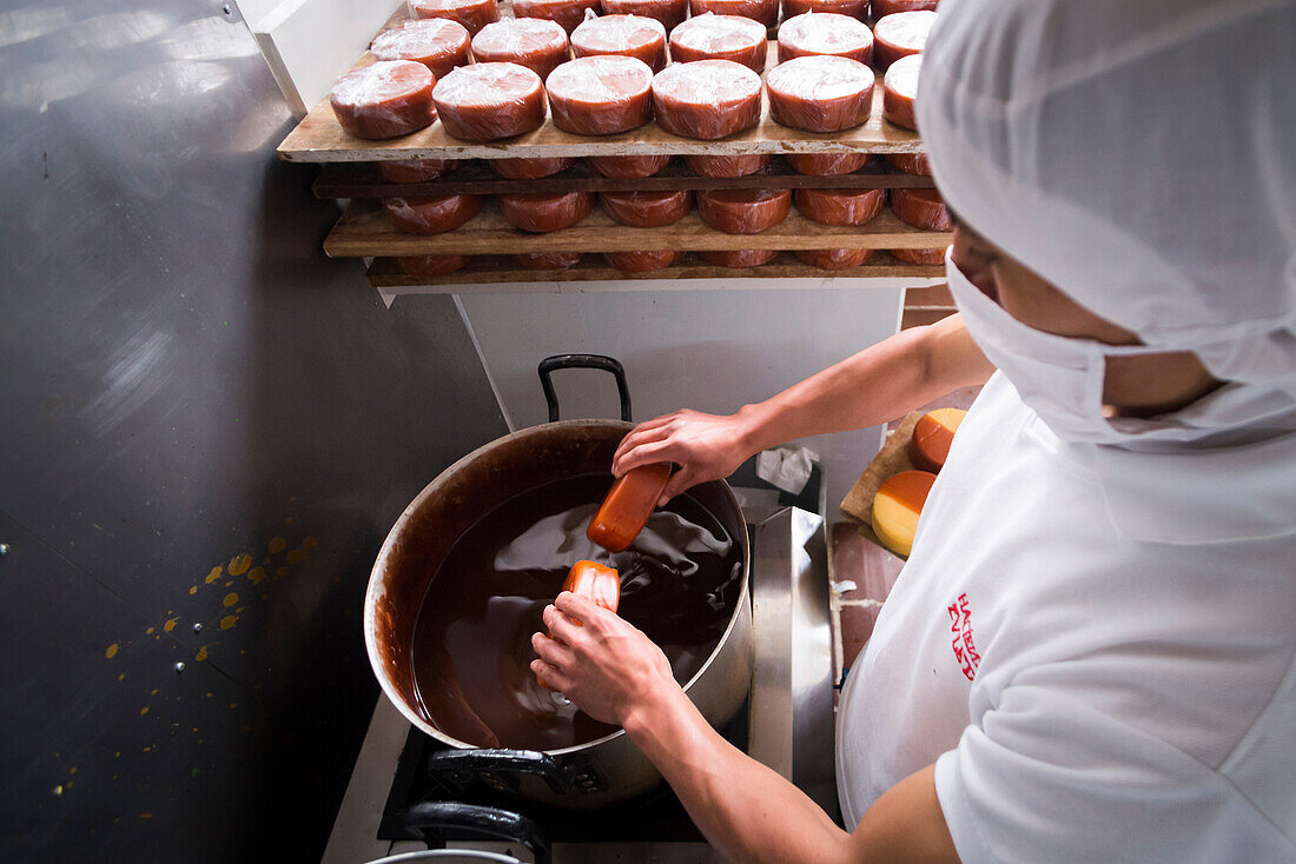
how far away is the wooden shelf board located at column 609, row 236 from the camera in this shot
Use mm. Maybe 901mm.
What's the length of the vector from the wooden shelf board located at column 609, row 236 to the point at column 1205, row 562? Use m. 0.660m or so.
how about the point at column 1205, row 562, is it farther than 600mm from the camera No.
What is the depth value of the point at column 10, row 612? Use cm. Maybe 60.2cm.
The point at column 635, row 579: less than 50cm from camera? No.
